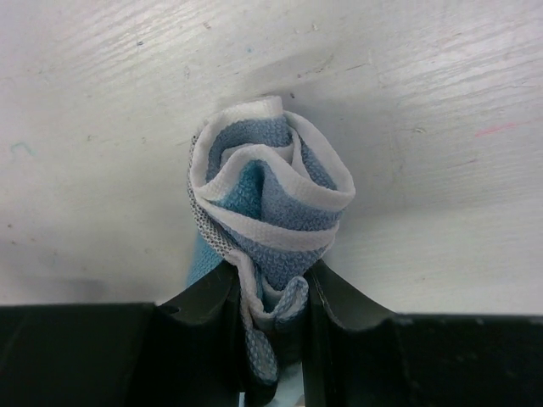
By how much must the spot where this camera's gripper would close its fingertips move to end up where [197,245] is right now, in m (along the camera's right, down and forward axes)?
(-0.044, 0.003, 0.038)

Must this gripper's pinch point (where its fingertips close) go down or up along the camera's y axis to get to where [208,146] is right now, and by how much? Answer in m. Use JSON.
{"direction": "up", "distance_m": 0.042}

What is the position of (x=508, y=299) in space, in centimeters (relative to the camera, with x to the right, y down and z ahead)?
(12.1, 4.8, 17.3)

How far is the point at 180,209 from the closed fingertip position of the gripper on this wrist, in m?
0.062

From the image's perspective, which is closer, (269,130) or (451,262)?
(269,130)

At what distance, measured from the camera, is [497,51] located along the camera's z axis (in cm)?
11.5

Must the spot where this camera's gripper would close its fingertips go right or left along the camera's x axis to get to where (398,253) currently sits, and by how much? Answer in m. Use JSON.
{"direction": "right", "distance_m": 0.063}

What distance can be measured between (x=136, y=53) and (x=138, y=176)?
60 mm

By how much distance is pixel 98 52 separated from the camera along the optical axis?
141 mm

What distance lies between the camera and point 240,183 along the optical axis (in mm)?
117

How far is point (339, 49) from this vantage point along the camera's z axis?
0.124 metres

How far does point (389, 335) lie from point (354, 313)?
0.033m

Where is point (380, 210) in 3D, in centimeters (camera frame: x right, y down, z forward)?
(4.8, 0.1, 15.8)

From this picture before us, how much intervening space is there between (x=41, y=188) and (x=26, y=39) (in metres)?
0.082

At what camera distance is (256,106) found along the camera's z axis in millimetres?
133

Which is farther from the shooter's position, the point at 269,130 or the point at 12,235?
the point at 12,235

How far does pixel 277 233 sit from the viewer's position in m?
0.107

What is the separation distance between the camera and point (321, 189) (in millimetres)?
109

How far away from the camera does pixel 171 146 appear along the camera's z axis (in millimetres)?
159

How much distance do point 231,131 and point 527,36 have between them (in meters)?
0.110

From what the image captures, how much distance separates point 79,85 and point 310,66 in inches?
4.15

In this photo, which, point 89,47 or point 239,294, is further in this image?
point 89,47

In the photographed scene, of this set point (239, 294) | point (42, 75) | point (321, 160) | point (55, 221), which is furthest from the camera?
point (55, 221)

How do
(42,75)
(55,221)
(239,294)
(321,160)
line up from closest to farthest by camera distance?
(239,294) → (321,160) → (42,75) → (55,221)

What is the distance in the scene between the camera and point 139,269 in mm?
212

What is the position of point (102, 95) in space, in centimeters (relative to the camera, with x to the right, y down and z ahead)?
(-8.1, -5.2, 15.1)
